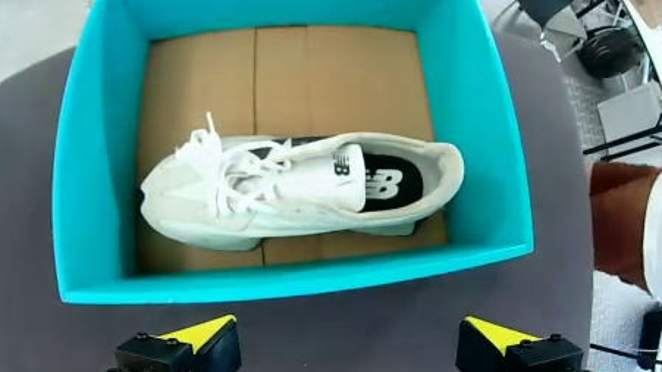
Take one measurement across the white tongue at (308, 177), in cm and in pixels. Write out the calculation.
True size ≈ 7.0 cm
Edge pixels: (272, 177), (364, 177)
Size in pixels = 364 − 272 = 92 px
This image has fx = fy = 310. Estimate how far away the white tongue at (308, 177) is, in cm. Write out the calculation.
Depth = focal length × true size ÷ size in pixels = 310 × 7.0 ÷ 92 = 23.6 cm
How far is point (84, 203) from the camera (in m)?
0.18
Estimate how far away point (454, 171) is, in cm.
22.7
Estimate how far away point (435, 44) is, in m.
0.33
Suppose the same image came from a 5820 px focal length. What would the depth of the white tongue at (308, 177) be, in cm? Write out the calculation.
Depth = focal length × true size ÷ size in pixels = 5820 × 7.0 ÷ 92 = 442.8 cm
